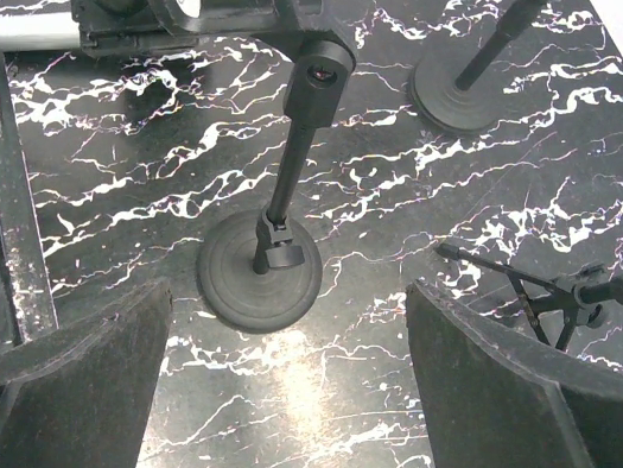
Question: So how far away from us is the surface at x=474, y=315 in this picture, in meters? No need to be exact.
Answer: 0.11 m

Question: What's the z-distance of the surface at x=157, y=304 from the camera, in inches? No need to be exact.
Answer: 5 in

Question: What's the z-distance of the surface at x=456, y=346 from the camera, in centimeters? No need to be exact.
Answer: 10 cm

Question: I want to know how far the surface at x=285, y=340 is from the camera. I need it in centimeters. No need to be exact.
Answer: 42 cm

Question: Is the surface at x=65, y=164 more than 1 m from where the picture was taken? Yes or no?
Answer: no

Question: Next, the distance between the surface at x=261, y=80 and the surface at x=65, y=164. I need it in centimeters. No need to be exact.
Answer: 22 cm

